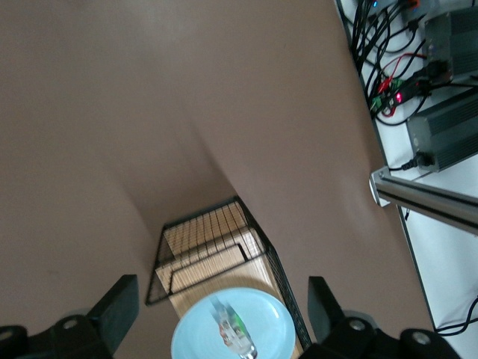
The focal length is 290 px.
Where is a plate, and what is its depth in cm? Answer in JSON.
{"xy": [244, 318], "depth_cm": 43.5}
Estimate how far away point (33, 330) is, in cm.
54.8
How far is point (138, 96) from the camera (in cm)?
50.4
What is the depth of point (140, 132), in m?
0.52
